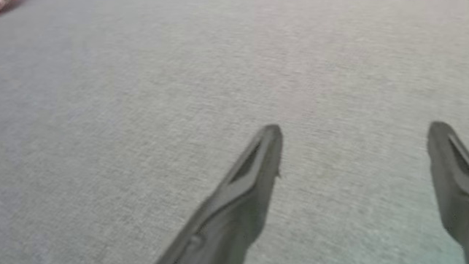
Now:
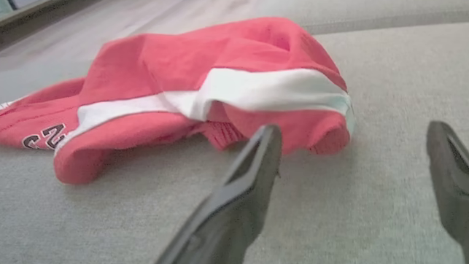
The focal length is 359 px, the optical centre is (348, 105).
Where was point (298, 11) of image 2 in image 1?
out of view
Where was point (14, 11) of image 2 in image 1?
out of view
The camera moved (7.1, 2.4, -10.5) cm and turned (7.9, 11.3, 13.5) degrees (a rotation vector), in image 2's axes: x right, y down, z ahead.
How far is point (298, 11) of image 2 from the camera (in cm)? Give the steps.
In image 1: out of view, so can't triangulate
Estimated depth ≈ 63.6 cm
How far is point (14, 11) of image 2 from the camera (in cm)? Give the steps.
In image 1: out of view, so can't triangulate
Estimated depth ≈ 193.8 cm
